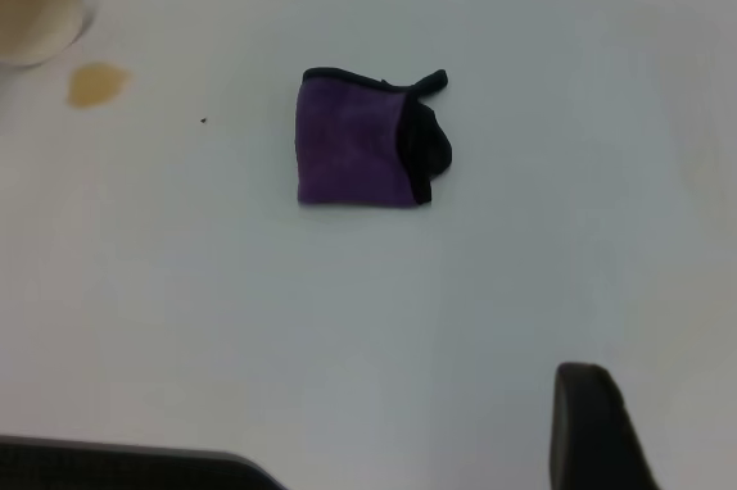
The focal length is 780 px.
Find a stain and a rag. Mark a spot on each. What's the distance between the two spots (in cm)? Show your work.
Stain: pixel (95, 82), depth ≈ 60.7 cm
Rag: pixel (361, 139), depth ≈ 57.0 cm
Offset across the image ≈ 21.2 cm
Depth offset = 60.7 − 57.0 = 3.7 cm
Distance = √(offset across the image² + depth offset²) = √(21.2² + 3.7²) = 21.5 cm
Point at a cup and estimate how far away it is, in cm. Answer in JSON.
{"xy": [34, 4], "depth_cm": 62.0}
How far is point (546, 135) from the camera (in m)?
0.597
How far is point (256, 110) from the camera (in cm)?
59.9
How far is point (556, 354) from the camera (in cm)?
50.3
